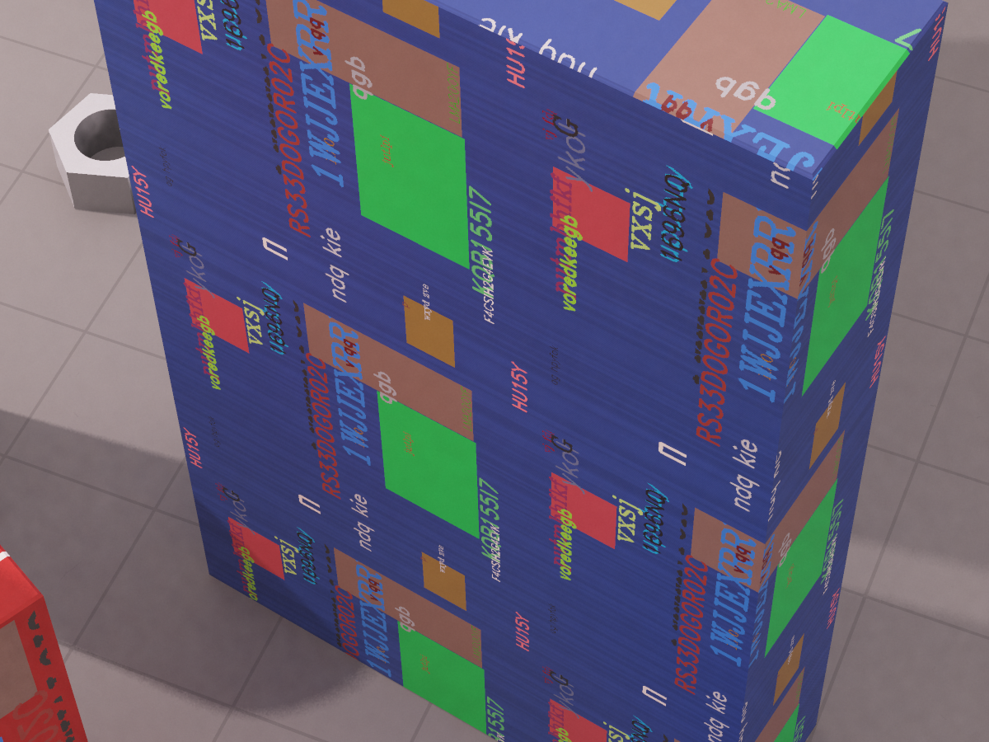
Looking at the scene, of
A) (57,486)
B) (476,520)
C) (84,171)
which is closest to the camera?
(476,520)

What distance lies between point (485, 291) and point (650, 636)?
0.410ft

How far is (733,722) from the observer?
67.6 cm

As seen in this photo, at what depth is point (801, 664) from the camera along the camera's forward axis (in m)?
0.710

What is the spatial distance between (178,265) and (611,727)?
0.184 m

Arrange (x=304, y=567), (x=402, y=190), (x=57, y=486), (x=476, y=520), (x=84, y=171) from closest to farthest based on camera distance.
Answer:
1. (x=402, y=190)
2. (x=476, y=520)
3. (x=304, y=567)
4. (x=57, y=486)
5. (x=84, y=171)

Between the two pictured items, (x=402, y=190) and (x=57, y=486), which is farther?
(x=57, y=486)

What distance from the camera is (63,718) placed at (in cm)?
63.7

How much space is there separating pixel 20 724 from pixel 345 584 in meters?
0.152

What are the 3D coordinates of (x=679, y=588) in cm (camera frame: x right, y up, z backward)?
(4.7, -5.6, -64.1)

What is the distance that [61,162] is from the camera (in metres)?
0.896

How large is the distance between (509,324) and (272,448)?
143 mm

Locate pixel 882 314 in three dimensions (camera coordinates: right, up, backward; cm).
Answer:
(9.3, 1.4, -60.0)

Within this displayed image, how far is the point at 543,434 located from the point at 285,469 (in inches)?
4.85

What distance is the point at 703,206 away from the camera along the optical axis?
0.521 metres

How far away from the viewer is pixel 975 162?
2.994 feet

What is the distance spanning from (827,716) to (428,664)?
4.96 inches

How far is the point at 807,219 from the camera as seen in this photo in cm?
50.5

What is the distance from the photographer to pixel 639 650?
678 millimetres

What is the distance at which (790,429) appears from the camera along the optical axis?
0.572 meters

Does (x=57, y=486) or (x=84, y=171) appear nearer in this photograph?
(x=57, y=486)

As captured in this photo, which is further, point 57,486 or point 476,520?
point 57,486

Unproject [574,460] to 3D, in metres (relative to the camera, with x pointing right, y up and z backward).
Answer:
(0.020, -0.022, -0.626)
